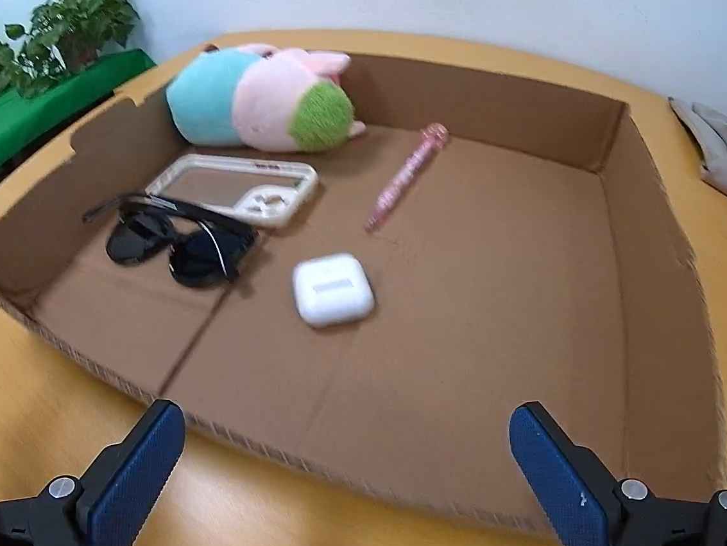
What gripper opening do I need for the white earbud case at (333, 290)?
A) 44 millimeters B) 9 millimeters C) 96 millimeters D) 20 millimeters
A
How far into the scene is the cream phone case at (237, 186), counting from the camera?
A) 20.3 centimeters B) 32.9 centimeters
B
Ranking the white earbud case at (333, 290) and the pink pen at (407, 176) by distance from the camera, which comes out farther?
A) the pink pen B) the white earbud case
A
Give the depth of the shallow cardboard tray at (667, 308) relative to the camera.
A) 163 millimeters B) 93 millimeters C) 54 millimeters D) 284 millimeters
A
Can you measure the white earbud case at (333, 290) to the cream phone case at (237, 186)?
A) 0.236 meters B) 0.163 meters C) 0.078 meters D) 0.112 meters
B
